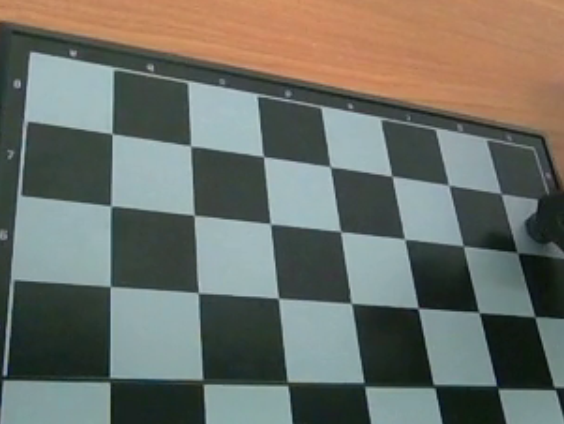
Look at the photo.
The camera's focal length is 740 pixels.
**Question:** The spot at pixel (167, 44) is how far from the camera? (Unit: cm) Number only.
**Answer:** 34

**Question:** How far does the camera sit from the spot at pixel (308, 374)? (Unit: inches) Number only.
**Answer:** 10

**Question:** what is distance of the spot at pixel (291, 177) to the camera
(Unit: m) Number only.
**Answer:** 0.31

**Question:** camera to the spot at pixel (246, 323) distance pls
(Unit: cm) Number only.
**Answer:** 27

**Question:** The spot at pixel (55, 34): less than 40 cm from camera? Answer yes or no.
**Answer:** yes

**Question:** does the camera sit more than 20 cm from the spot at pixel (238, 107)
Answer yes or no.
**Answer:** yes

